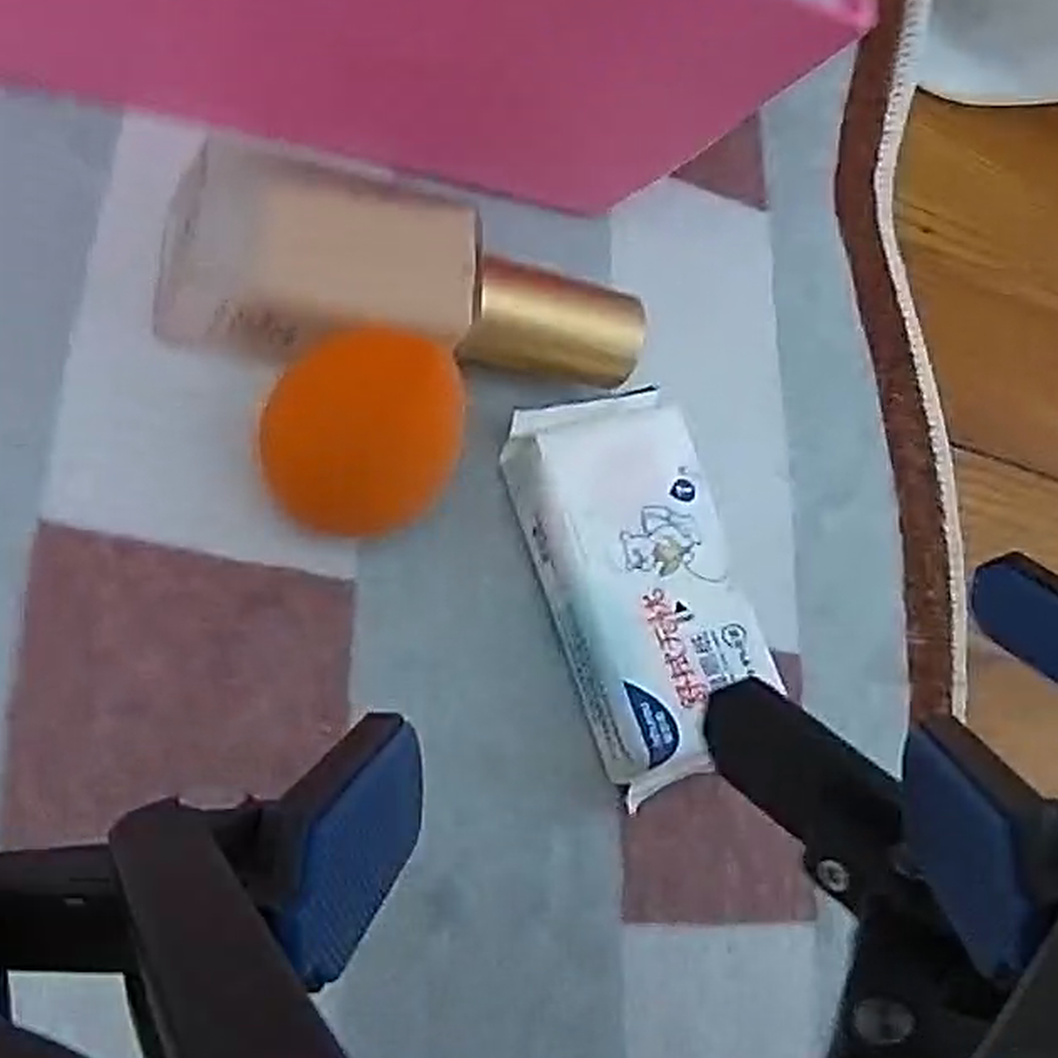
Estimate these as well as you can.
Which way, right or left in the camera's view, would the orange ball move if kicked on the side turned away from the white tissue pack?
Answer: right
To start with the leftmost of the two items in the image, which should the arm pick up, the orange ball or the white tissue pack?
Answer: the orange ball
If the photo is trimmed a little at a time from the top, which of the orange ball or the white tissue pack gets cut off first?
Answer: the orange ball
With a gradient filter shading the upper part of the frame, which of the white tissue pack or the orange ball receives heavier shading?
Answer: the orange ball
